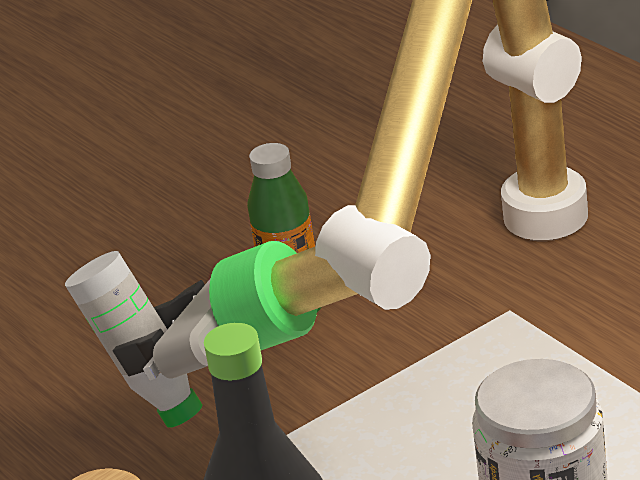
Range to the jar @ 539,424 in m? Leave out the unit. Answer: 1.40
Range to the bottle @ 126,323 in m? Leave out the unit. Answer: 1.58
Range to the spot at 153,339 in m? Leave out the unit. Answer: 1.54
